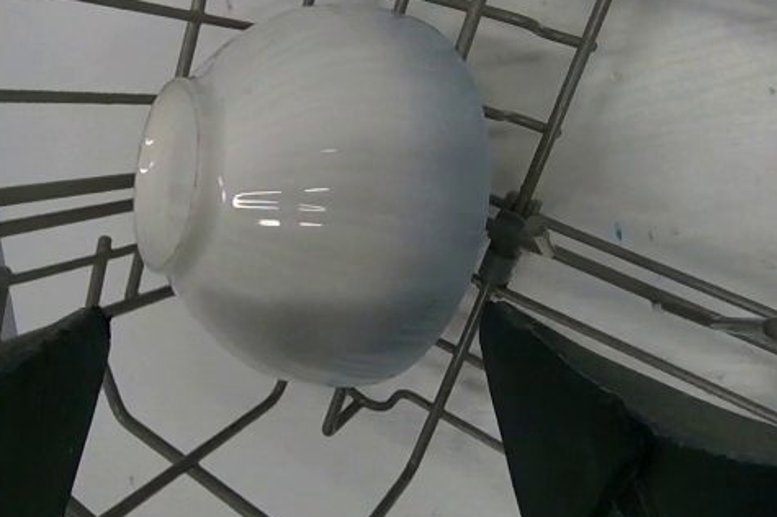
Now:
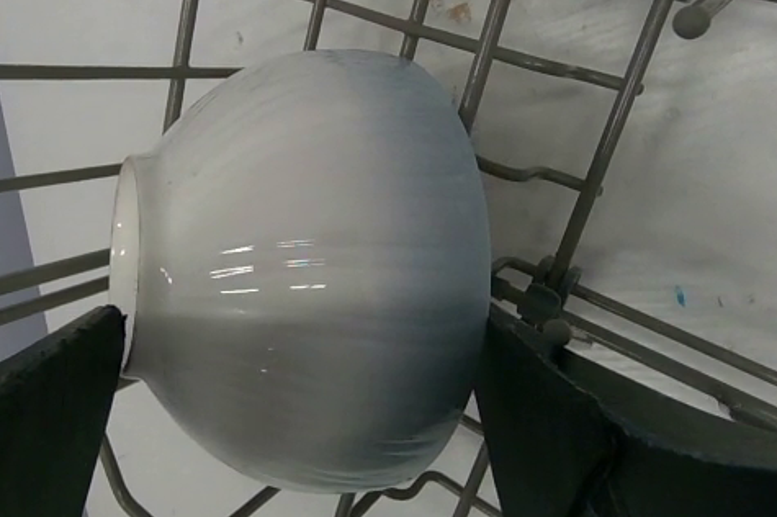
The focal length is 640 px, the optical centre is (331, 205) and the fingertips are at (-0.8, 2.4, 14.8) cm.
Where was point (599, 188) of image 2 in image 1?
[558, 131]
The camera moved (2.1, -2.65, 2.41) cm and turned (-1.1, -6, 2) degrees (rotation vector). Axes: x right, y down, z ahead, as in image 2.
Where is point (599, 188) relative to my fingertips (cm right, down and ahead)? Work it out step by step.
Same point in image 1: (558, 131)
Lens distortion: small
With the camera's turn undone = (558, 131) rotated by (1.1, 6, -2) degrees = (634, 105)
Disparity in y = 105 - 188 = -83 px
Pixels from centre = 105 - 205 = -100 px
Depth = (focal length · move down - pixels from centre · move ahead) / disparity = (640 · (-2.65) - (-100) · 2.41) / (-83) = (-1696 - (-241)) / (-83) = -1455 / (-83) = 17.5 cm
Right of the camera = (x - centre x) · depth / focal length = (599 - 331) · 17.5 / 640 = 7.3 cm
Down from the camera = (y - centre y) · depth / focal length = (188 - 205) · 17.5 / 640 = -0.5 cm
From the fingertips = (right, down, depth) - fingertips = (7.3, -0.5, 17.5) - (-0.8, 2.4, 14.8) = (8.1, -2.9, 2.7) cm
Would closing now pinch that exact spot? no
